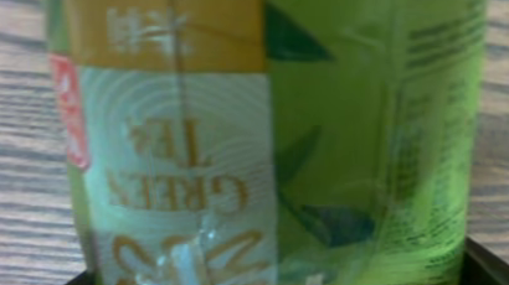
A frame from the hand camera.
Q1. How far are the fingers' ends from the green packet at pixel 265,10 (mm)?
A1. 62 mm

